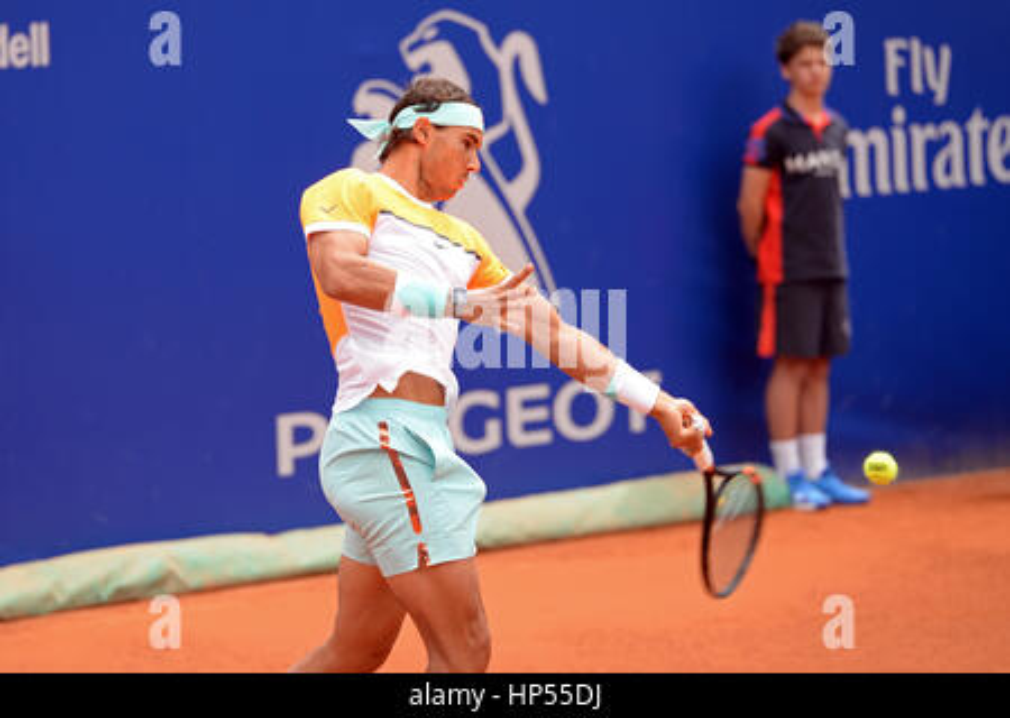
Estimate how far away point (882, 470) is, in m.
9.227
